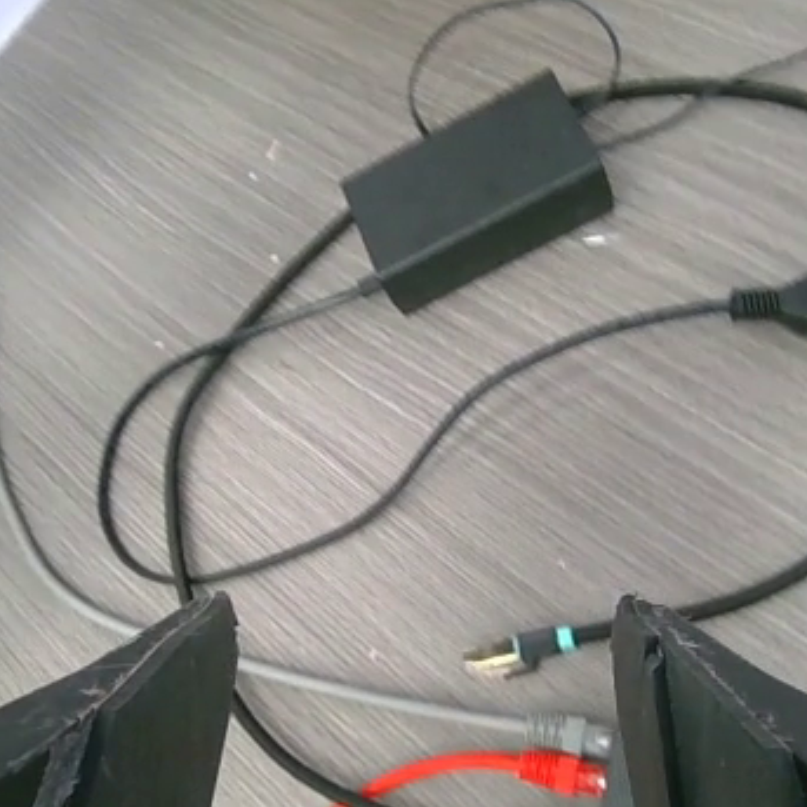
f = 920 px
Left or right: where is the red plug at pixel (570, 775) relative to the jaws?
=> Right
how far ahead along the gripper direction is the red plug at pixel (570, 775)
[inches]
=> 2.2 inches
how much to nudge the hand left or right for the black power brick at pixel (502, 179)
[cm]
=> 2.7 centimetres to the right
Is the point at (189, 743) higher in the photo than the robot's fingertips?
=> No
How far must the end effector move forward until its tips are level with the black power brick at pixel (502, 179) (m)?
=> 0.269 metres
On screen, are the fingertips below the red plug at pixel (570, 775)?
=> No
